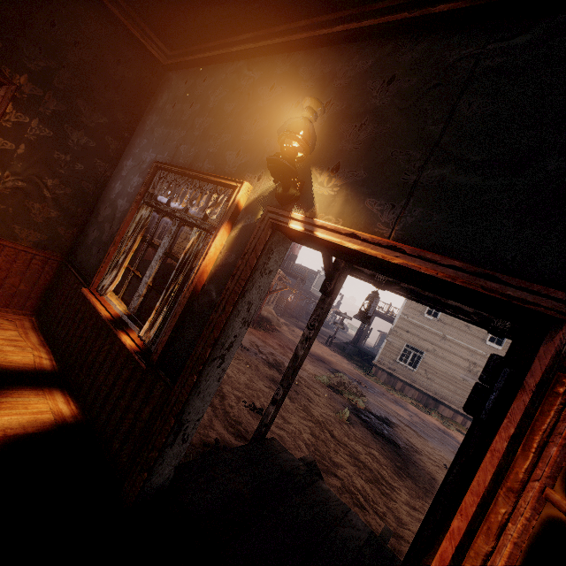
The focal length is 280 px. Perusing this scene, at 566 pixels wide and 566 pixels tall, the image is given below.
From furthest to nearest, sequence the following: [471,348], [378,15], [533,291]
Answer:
1. [471,348]
2. [378,15]
3. [533,291]

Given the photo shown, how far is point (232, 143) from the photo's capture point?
8.57 feet

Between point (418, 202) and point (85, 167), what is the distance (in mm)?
4020

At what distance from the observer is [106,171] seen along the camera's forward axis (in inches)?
150

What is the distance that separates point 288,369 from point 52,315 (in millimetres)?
3047

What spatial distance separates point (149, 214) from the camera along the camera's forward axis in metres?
2.97

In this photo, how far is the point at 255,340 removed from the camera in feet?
44.0

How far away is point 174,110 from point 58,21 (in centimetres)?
134

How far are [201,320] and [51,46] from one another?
3490mm

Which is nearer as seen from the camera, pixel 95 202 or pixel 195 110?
pixel 195 110

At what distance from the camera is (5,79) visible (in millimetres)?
2836

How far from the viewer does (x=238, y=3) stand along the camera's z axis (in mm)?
2562

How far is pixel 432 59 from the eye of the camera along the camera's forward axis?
5.74 ft

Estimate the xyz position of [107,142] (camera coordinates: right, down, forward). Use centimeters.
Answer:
(-230, -183, 370)

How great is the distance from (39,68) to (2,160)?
1.06m

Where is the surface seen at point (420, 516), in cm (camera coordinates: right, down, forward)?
(275, 467, 567)

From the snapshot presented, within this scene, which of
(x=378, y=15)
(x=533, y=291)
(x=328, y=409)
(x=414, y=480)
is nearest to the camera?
(x=533, y=291)

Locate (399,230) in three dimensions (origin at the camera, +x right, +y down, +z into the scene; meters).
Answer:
(0.64, -0.29, 1.56)

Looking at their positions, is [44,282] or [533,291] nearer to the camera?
[533,291]

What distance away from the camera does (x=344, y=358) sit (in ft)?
73.9

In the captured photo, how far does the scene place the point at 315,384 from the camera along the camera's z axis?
37.1 feet

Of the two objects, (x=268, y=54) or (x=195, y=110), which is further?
(x=195, y=110)

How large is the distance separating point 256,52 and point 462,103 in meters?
2.11
